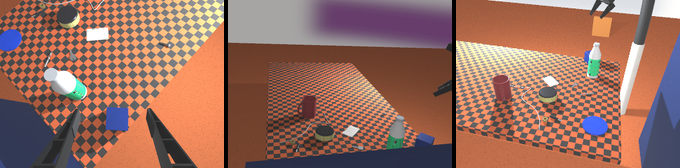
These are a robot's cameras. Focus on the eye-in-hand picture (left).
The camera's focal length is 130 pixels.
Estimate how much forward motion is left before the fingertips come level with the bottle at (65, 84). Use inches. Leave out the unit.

6

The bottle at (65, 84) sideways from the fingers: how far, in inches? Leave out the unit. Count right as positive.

-4

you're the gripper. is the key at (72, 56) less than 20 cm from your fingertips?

no

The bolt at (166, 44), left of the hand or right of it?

right

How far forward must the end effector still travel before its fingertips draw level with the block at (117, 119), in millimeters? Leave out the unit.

147

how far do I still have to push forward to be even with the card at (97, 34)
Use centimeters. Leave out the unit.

42

